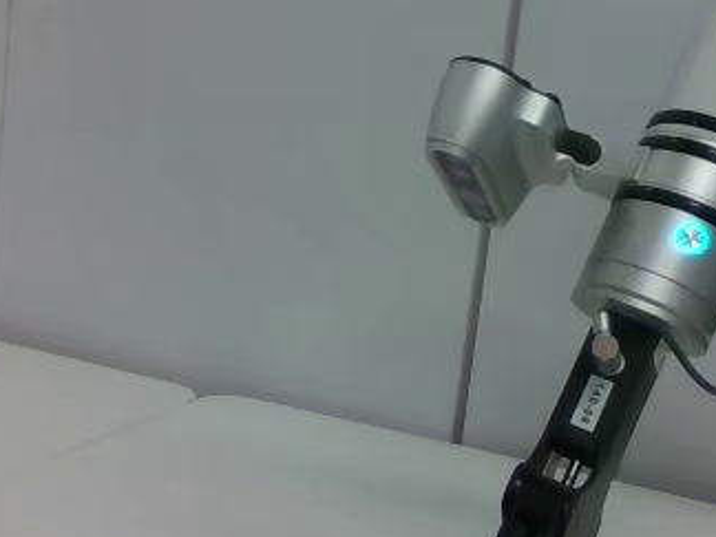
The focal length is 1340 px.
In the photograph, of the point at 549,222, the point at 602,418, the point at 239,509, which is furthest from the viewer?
the point at 549,222

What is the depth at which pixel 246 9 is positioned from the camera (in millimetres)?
894

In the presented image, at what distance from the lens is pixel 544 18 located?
826 mm

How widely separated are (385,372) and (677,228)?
40.0 centimetres

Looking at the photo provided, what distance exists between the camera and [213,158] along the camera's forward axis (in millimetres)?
916

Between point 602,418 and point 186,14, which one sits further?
point 186,14

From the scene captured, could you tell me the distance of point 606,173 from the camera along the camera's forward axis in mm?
563

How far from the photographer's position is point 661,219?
0.52 m

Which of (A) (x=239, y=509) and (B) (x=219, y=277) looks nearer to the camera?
(A) (x=239, y=509)

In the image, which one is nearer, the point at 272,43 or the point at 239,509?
the point at 239,509

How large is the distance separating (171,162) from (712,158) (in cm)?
48.7

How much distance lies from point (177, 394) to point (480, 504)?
0.824 ft

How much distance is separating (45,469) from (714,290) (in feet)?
1.26

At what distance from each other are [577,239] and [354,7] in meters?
0.21

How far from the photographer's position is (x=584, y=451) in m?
0.52

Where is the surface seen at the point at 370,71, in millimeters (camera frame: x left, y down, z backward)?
(-8, -128, -870)

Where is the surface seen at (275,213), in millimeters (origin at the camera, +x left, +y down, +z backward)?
(56, -37, -906)

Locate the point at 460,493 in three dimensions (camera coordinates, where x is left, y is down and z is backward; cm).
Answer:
(-5.9, 12.9, -77.5)

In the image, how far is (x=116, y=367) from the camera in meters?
0.96

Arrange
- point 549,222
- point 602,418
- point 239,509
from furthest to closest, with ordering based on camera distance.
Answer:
1. point 549,222
2. point 239,509
3. point 602,418

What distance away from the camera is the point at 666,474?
2.731ft

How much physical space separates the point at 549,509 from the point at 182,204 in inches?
18.82

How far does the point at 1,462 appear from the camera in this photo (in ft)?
2.39
